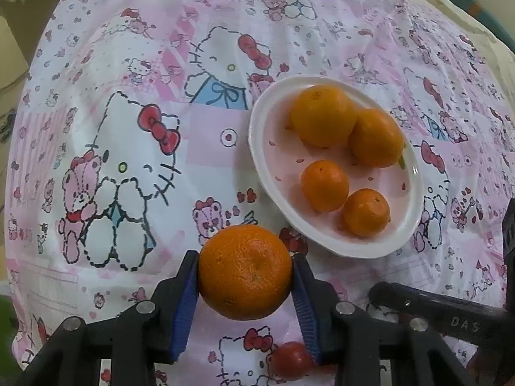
> I'm curious how wide the orange at (x=243, y=268) is. Measure in cm. Answer in a sentence.
Side to side, the width of the orange at (x=243, y=268) is about 4.0 centimetres.
> What is the distance between the camera and the pink Hello Kitty cloth at (x=158, y=52)? Measure in cm. Answer in a sentence.
In camera coordinates, the pink Hello Kitty cloth at (x=158, y=52) has a depth of 22.3 centimetres.
> Which lies at a shorter distance from the camera: the orange at (x=243, y=268) or the white plate at (x=280, y=155)? Answer in a sentence.
Of the orange at (x=243, y=268) and the white plate at (x=280, y=155), the camera is closer to the orange.
> How much is the distance from the white plate at (x=280, y=155) to the orange at (x=243, y=268)? Measure in cm. Answer in a sentence.
The segment joining the white plate at (x=280, y=155) and the orange at (x=243, y=268) has a length of 14.9 centimetres.
